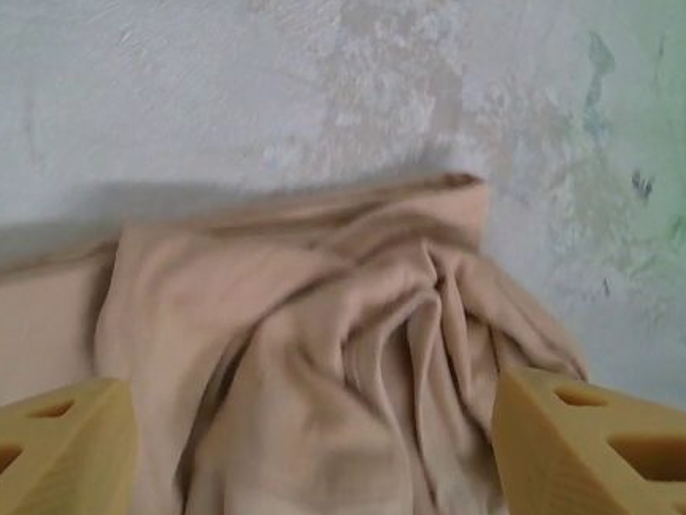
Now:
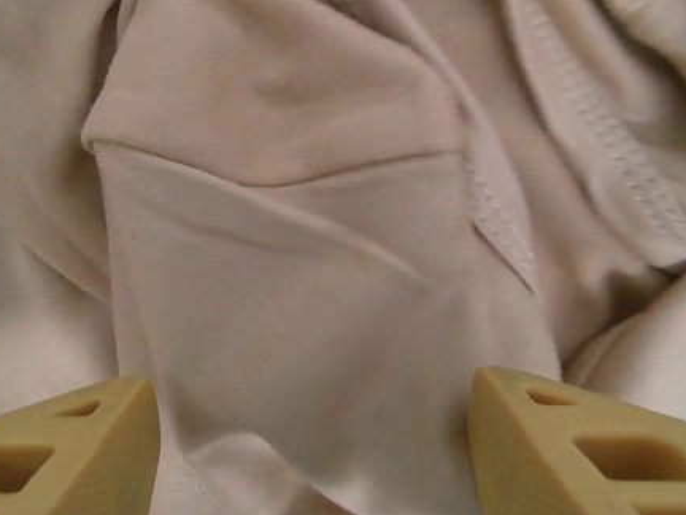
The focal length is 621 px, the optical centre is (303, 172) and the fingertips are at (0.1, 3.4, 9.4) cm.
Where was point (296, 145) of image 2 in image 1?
[323, 481]
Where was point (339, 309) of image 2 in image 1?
out of view
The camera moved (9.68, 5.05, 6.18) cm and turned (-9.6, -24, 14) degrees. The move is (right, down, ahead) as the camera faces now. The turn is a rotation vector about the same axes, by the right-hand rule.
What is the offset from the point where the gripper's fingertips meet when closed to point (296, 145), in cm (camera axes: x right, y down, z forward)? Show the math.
Same point in image 1: (323, 481)
Lens distortion: small
Corrected for the turn = (323, 481) rotated by (9.6, 24, -14) degrees = (661, 343)
Shift in x = 661 - 296 = 365 px
Pixels from centre = 661 - 303 = 358 px
Depth = (focal length * move right - pixels from centre * move ahead) / shift = (621 * 9.68 - 358 * 6.18) / 365 = (6011.28 - 2212.44) / 365 = 3798.84 / 365 = 10.4 cm
Right of the camera = (x - centre x) * depth / focal length = (296 - 303) * 10.4 / 621 = -0.1 cm
Down from the camera = (y - centre y) * depth / focal length = (145 - 172) * 10.4 / 621 = -0.5 cm
From the fingertips = (right, down, depth) - fingertips = (-0.1, -0.5, 10.4) - (0.1, 3.4, 9.4) = (-0.2, -3.9, 1.0) cm
Would closing now pinch that exact spot? no
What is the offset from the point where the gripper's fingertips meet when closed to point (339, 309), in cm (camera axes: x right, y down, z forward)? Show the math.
Same point in image 1: out of view, so can't triangulate
Depth by eye ≈ 9.7 cm
Right of the camera = (x - centre x) * depth / focal length = (339 - 303) * 9.7 / 621 = 0.6 cm
Down from the camera = (y - centre y) * depth / focal length = (309 - 172) * 9.7 / 621 = 2.1 cm
From the fingertips = (right, down, depth) - fingertips = (0.6, 2.1, 9.7) - (0.1, 3.4, 9.4) = (0.5, -1.3, 0.3) cm
Would closing now pinch that exact spot? maybe
